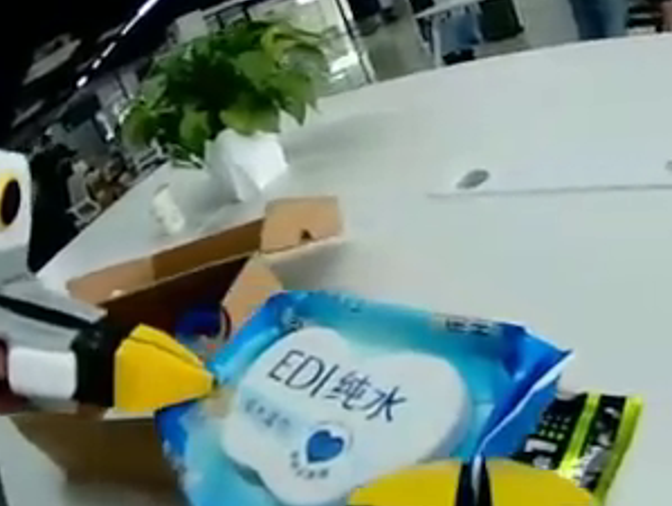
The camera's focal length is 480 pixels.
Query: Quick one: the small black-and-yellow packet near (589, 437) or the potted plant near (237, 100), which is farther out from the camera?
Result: The potted plant.
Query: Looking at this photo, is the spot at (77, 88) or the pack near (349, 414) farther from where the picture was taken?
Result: The spot at (77, 88).
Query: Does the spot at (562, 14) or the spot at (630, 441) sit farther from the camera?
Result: The spot at (562, 14).
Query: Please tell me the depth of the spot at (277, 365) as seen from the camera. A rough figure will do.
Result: 19 cm.
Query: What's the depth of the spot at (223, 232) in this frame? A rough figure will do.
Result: 57 cm.
